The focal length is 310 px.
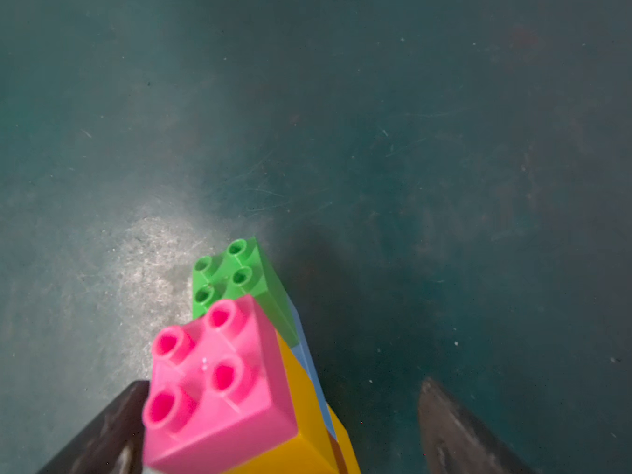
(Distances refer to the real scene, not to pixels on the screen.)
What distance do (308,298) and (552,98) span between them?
0.18m

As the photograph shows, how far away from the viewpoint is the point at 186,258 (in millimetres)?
187

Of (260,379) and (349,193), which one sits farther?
(349,193)

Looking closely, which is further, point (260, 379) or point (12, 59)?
point (12, 59)

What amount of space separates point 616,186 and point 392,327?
14.4 centimetres

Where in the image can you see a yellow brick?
(298, 441)

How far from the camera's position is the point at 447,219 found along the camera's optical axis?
0.19 m

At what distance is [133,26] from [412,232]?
9.66 inches

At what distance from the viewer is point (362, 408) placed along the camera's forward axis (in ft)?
0.57

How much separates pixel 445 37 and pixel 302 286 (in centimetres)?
17.6

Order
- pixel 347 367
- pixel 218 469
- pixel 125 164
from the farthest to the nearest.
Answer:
pixel 125 164, pixel 347 367, pixel 218 469

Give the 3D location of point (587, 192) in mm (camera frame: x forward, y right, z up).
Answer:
(195, 149, 24)

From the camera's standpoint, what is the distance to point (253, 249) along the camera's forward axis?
5.24 inches

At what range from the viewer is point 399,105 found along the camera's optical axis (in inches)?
8.01

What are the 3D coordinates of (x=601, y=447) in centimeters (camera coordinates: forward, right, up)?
(17.2, 13.3, -9.3)

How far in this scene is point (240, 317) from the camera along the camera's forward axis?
8.6 centimetres

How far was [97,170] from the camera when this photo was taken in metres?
0.20

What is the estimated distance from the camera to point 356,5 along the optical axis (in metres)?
0.22
